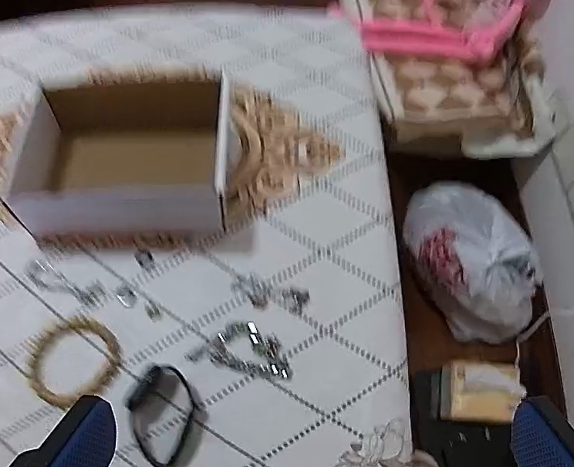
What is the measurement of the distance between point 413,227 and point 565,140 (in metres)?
0.322

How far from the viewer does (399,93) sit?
2.643 ft

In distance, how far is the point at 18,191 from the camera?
0.348 metres

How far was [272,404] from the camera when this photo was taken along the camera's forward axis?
0.342 meters

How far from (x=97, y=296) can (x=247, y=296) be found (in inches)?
4.94

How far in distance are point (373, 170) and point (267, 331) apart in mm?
183

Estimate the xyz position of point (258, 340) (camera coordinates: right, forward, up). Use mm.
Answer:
(-23, 364, -82)

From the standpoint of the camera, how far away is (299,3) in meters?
1.238

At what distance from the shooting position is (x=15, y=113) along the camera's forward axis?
17.71 inches

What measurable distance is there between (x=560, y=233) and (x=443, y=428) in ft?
1.309

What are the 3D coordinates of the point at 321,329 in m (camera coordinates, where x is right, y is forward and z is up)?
(0.027, 0.371, -0.076)

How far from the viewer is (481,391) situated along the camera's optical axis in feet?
2.279

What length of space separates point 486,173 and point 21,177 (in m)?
0.863

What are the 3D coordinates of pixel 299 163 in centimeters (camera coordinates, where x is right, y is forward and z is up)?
(1.2, 44.0, 6.5)

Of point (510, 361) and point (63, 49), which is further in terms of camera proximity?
point (510, 361)

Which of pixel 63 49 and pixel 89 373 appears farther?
pixel 63 49

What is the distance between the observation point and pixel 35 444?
0.311m

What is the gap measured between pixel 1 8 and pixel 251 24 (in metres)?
1.171

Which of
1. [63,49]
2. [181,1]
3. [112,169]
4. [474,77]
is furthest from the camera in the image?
[181,1]

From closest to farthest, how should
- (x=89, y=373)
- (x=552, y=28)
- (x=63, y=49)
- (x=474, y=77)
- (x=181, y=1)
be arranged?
(x=89, y=373)
(x=63, y=49)
(x=552, y=28)
(x=474, y=77)
(x=181, y=1)

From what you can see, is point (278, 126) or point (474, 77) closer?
point (278, 126)

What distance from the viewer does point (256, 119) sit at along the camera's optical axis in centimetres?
46.0

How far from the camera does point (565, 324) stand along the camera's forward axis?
72.6 cm
